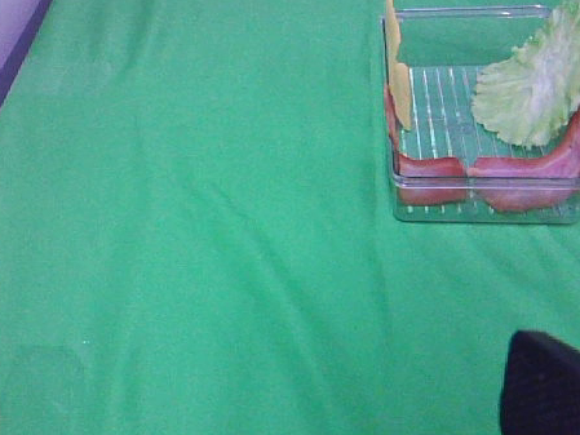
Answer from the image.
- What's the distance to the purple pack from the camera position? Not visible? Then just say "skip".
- skip
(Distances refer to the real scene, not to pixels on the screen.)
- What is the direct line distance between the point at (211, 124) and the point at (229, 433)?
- 25.8 centimeters
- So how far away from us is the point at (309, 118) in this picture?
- 52.4 centimeters
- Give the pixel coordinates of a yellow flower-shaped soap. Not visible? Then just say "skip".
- skip
